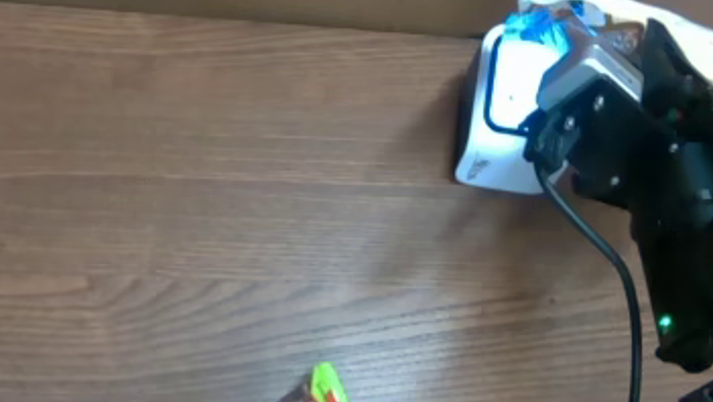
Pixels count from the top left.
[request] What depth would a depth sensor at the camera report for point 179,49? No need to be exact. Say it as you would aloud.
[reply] six hundred eleven millimetres
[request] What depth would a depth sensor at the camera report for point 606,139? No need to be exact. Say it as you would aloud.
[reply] three hundred eighty-two millimetres
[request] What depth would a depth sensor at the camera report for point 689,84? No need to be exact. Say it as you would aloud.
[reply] three hundred sixty-one millimetres
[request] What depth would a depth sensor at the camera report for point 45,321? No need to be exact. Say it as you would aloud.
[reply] five hundred three millimetres
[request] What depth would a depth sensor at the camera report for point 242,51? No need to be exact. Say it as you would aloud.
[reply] six hundred nineteen millimetres
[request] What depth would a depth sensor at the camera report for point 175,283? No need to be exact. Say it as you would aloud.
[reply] five hundred thirty millimetres
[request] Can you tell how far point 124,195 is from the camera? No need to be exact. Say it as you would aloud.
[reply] five hundred fifty-one millimetres
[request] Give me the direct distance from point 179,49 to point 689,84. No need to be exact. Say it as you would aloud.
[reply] four hundred thirty millimetres
